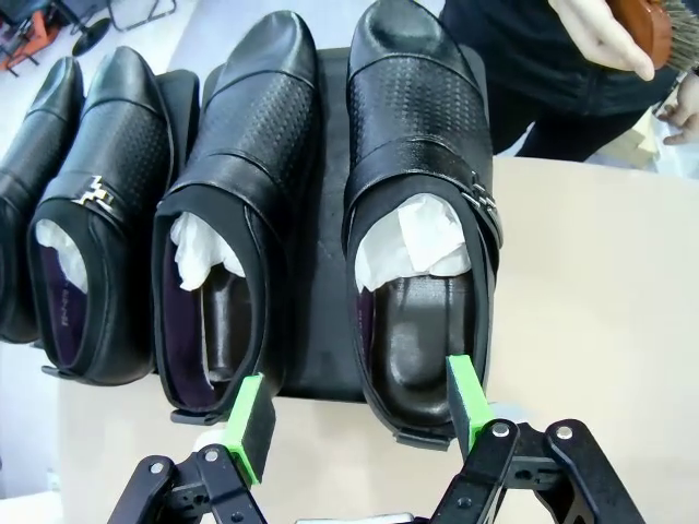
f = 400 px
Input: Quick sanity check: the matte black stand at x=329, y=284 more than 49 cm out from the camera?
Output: No
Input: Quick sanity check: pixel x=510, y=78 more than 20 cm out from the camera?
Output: Yes
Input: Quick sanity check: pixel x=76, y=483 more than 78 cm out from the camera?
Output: No
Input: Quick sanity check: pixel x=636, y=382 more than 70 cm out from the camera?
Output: No
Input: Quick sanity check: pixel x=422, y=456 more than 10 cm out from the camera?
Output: Yes
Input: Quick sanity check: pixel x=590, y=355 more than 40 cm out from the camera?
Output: No
